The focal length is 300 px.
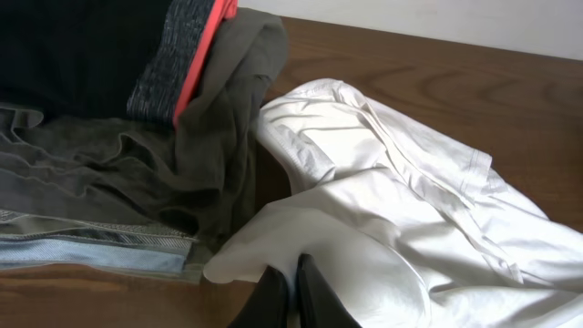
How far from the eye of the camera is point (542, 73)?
515 millimetres

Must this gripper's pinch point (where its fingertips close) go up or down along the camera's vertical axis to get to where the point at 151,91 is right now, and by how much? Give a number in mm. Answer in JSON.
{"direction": "up", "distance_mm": 91}

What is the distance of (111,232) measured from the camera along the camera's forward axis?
0.228 m

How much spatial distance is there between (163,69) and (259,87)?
0.286 feet

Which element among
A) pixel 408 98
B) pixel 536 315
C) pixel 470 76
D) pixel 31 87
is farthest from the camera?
pixel 470 76

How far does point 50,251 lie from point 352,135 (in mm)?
268

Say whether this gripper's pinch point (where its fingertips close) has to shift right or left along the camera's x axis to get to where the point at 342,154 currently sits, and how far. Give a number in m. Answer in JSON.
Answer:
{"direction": "right", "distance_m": 0.048}

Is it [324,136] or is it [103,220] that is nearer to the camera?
[103,220]

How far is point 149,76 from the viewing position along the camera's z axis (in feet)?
0.784

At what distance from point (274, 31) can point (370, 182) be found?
6.84 inches

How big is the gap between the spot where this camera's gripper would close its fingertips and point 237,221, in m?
0.191

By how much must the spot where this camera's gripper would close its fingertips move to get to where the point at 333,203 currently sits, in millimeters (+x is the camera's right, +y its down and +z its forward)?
(34, -2, 148)

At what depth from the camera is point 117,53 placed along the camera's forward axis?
0.246m

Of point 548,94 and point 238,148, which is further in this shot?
point 548,94

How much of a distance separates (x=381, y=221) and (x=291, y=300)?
0.195 metres

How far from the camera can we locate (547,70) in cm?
52.1

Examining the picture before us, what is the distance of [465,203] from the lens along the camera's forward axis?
0.309 meters

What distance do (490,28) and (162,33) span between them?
0.493m

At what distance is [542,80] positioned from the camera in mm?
507

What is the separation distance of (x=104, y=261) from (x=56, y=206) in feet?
0.170

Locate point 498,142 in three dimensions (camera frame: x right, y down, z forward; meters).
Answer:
(0.295, -0.031, 0.423)

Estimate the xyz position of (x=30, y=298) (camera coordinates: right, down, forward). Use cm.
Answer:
(-21.0, 10.7, 23.3)

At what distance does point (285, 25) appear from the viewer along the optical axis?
1.374ft

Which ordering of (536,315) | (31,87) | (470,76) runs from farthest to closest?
(470,76)
(536,315)
(31,87)

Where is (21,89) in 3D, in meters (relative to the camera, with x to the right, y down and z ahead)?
(-0.198, -0.054, 0.213)

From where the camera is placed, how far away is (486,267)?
0.272 metres
